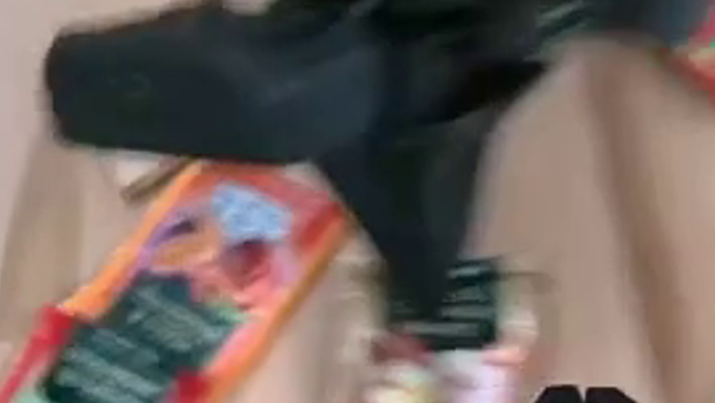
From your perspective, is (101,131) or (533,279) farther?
(533,279)

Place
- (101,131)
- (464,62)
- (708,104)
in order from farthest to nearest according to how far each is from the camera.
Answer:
1. (708,104)
2. (464,62)
3. (101,131)

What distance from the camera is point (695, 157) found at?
0.907 feet

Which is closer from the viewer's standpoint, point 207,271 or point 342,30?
point 342,30

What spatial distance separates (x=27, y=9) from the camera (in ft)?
1.241

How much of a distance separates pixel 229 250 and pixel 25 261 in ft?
0.246

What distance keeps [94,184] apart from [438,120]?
16.8 centimetres

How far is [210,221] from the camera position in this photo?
0.998 feet

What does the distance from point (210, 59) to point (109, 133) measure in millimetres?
26

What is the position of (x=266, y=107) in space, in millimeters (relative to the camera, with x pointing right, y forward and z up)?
(-14, 142, 15)

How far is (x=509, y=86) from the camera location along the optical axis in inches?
8.84

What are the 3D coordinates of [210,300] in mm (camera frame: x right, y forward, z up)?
(-46, 290, -33)

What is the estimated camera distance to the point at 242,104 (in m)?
0.143

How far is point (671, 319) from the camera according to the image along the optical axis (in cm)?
25.3

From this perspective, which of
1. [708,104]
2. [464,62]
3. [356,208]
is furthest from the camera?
[708,104]

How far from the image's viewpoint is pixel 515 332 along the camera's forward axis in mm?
262

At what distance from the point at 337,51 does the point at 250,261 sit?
14.7cm

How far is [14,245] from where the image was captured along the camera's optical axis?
12.76 inches

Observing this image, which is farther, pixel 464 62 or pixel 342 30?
pixel 464 62

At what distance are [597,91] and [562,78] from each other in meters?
0.014

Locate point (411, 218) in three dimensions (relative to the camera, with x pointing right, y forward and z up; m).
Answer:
(0.015, 0.228, -0.005)

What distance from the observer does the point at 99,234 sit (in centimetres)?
31.7

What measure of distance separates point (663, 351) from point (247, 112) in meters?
0.164
